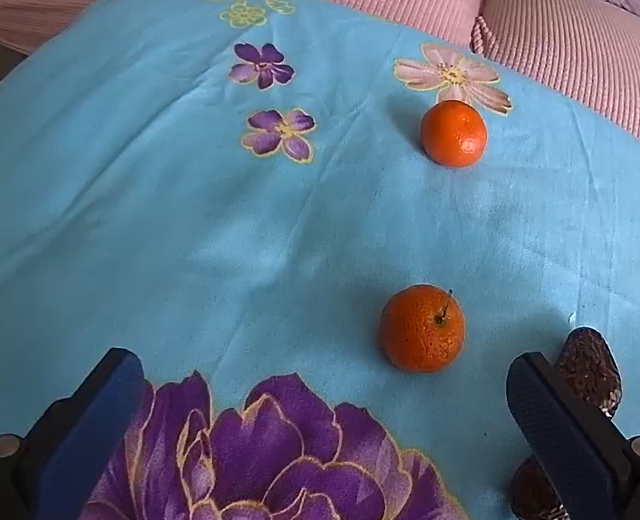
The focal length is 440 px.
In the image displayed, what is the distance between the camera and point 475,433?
160 mm

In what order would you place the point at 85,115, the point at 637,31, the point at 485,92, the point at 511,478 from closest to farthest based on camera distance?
the point at 511,478 → the point at 85,115 → the point at 485,92 → the point at 637,31

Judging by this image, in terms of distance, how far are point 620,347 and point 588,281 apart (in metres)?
0.04

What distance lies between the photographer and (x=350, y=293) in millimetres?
185

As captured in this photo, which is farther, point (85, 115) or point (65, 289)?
point (85, 115)

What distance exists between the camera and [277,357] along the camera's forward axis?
16.5 cm

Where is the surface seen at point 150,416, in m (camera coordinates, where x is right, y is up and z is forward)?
(-0.060, -0.057, 0.143)

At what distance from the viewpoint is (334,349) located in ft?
0.56

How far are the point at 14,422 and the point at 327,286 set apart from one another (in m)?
0.14

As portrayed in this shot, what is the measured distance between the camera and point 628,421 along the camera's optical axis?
0.17m

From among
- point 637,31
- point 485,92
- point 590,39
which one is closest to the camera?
point 485,92

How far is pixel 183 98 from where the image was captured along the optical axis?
0.744 ft

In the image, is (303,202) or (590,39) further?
(590,39)

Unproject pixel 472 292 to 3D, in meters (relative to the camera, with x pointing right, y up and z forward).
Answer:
(0.070, -0.016, 0.195)

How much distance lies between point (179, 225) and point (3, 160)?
0.362 feet

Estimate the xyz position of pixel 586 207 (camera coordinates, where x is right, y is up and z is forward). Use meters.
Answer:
(0.163, 0.029, 0.233)

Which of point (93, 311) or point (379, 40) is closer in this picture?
point (93, 311)

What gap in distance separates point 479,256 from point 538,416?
0.406 ft

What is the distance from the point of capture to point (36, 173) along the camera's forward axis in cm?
18.6

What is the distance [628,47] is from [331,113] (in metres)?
0.43

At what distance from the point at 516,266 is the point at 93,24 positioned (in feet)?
1.05

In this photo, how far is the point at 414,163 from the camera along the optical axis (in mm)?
230

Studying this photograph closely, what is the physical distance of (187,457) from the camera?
139mm
